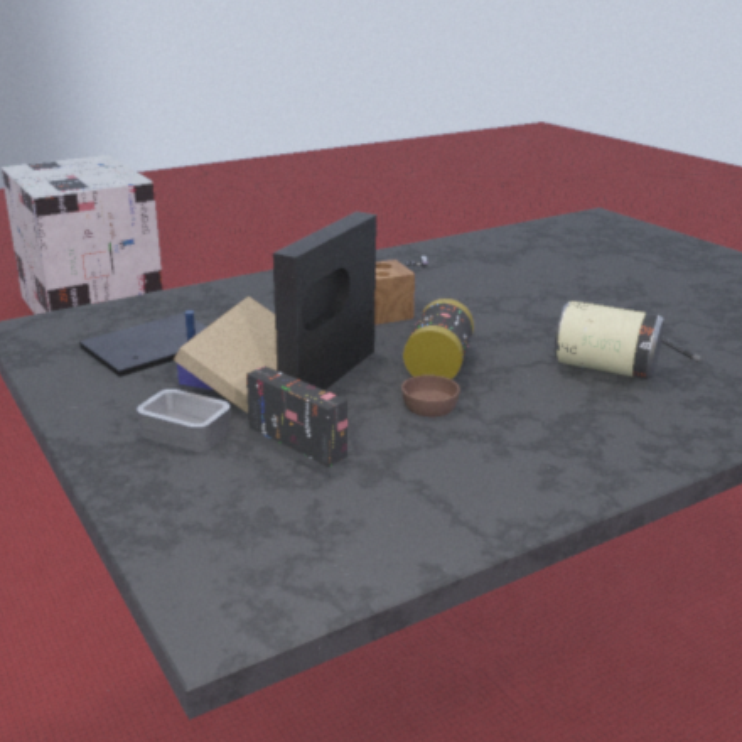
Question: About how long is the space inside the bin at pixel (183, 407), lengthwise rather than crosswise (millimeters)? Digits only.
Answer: 74

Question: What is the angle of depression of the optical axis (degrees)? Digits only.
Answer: 26

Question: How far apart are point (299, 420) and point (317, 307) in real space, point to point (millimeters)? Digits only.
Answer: 165

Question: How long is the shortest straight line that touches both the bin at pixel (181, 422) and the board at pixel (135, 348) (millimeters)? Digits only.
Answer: 113

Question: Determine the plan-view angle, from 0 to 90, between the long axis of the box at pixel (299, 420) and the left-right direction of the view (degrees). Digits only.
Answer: 41

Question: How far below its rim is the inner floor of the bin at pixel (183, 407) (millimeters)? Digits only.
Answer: 22

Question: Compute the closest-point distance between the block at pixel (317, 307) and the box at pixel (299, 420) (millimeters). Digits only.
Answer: 32

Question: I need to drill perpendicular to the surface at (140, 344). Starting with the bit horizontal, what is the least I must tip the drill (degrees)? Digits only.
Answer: 90

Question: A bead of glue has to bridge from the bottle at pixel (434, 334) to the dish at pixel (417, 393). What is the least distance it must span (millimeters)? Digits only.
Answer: 21

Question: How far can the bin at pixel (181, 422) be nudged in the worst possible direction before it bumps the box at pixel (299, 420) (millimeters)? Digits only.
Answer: 18

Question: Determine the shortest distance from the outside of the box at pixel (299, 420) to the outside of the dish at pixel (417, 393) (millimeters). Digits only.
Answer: 110

